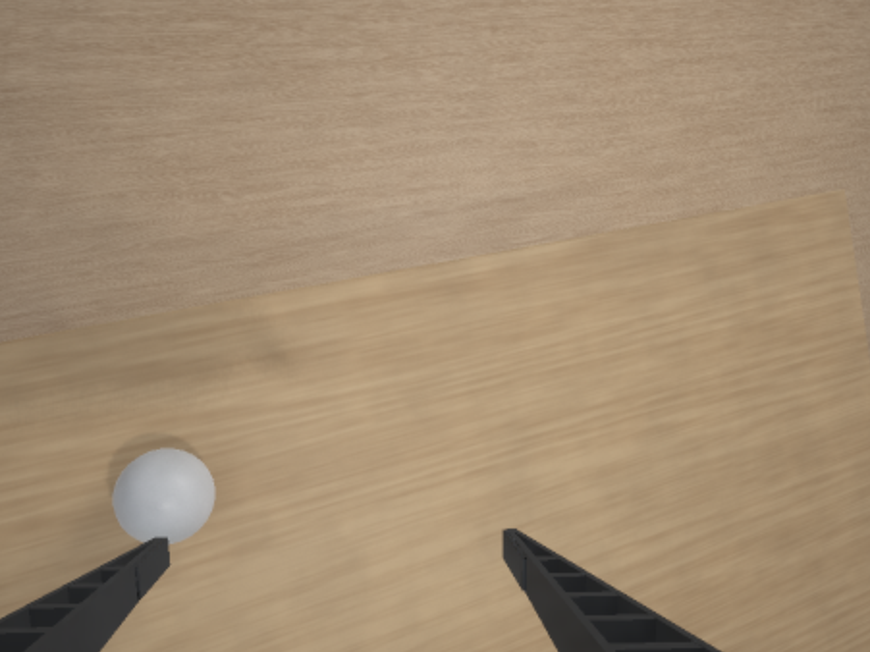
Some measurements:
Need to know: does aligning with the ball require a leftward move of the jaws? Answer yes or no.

Yes

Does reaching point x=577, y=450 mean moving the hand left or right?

Right

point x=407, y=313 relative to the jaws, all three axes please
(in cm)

3.9 centimetres to the right, 7.8 centimetres up, 23.4 centimetres forward

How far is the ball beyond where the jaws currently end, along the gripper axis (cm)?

12.2 centimetres

